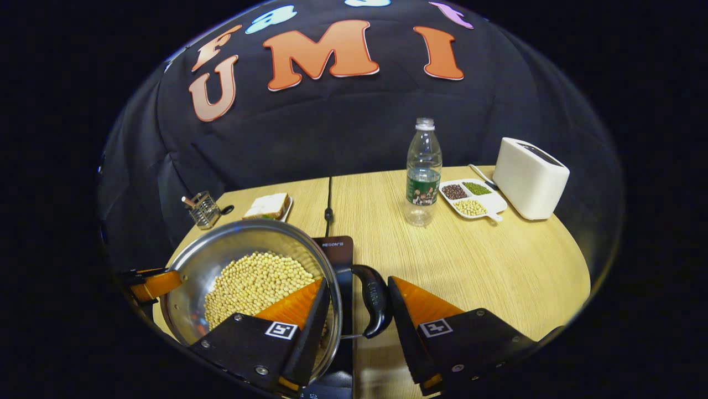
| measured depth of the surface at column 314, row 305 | 3.9in. |
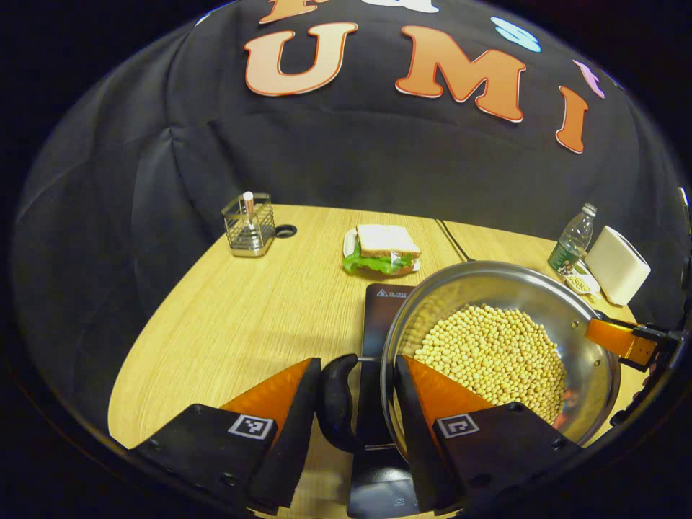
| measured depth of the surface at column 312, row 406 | 3.9in. |
